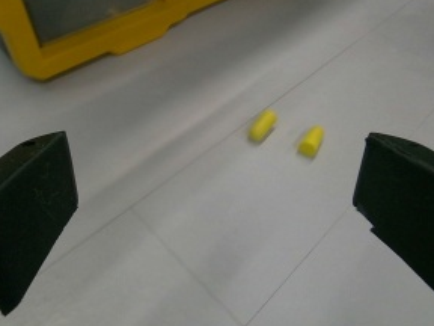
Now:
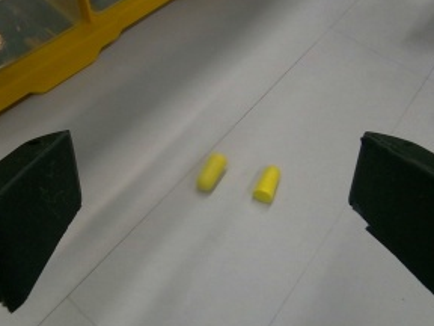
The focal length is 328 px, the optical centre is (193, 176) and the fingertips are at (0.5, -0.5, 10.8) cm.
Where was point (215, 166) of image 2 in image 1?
[264, 125]
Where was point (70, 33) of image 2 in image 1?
[146, 8]
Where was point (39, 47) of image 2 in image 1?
[121, 15]
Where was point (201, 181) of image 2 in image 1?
[251, 135]
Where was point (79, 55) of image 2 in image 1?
[151, 27]
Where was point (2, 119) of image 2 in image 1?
[82, 71]
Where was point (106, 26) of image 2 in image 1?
[176, 6]
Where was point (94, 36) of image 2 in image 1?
[165, 13]
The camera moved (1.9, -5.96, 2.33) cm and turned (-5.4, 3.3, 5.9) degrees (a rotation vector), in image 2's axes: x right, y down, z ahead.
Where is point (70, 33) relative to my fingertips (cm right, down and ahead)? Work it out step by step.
Same point in image 1: (146, 8)
Lens distortion: small
Without the rotation = (146, 8) rotated by (5.4, -3.3, -5.9) degrees = (103, -28)
Parallax in y = -28 − 33 = -61 px
Pixels from centre = -28 − 176 = -204 px
Depth = (focal length × move down − pixels from centre × move ahead) / parallax = (328 × (-5.96) − (-204) × 2.33) / (-61) = (-1954.88 − (-475.32)) / (-61) = -1479.56 / (-61) = 24.3 cm
Right of the camera = (x − centre x) × depth / focal length = (70 − 193) × 24.3 / 328 = -9.1 cm
Down from the camera = (y − centre y) × depth / focal length = (33 − 176) × 24.3 / 328 = -10.6 cm
Offset = (right, down, depth) − fingertips = (-9.1, -10.6, 24.3) − (0.5, -0.5, 10.8) = (-9.6, -10.1, 13.5) cm
Between the fingers? no
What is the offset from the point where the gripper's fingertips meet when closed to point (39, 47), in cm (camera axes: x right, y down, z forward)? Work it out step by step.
Same point in image 1: (121, 15)
Lens distortion: small
Without the rotation = (121, 15) rotated by (5.4, -3.3, -5.9) degrees = (77, -18)
Parallax in y = -18 − 47 = -65 px
Pixels from centre = -18 − 176 = -194 px
Depth = (focal length × move down − pixels from centre × move ahead) / parallax = (328 × (-5.96) − (-194) × 2.33) / (-65) = (-1954.88 − (-452.02)) / (-65) = -1502.86 / (-65) = 23.1 cm
Right of the camera = (x − centre x) × depth / focal length = (39 − 193) × 23.1 / 328 = -10.8 cm
Down from the camera = (y − centre y) × depth / focal length = (47 − 176) × 23.1 / 328 = -9.1 cm
Offset = (right, down, depth) − fingertips = (-10.8, -9.1, 23.1) − (0.5, -0.5, 10.8) = (-11.3, -8.6, 12.3) cm
Between the fingers? no
